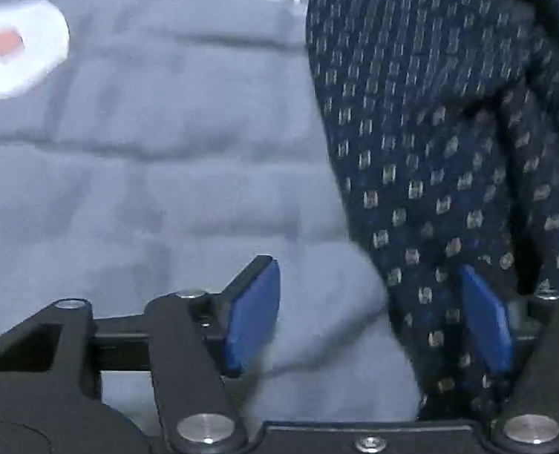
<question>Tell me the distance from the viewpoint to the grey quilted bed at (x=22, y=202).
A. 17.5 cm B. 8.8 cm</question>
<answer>A</answer>
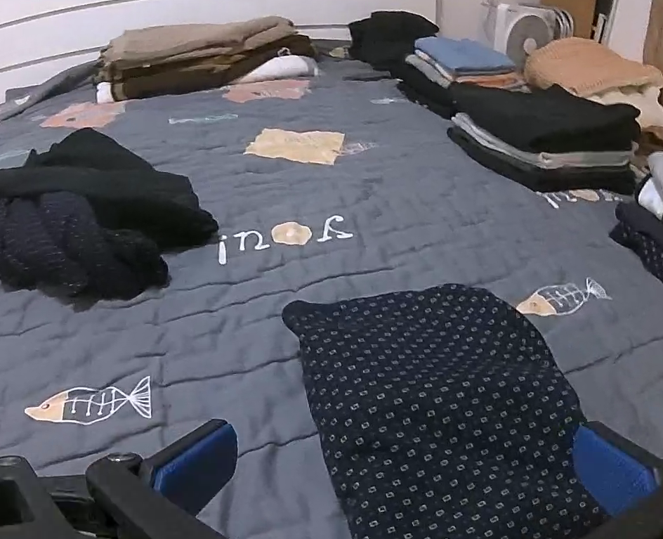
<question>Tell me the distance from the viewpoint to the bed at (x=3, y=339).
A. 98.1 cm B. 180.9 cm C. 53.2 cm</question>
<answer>C</answer>
